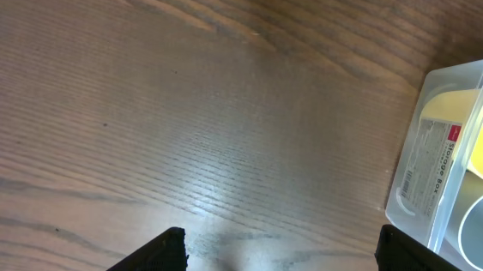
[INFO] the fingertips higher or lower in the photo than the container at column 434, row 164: Lower
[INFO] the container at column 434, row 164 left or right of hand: Right
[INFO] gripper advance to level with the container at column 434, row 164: 5 inches
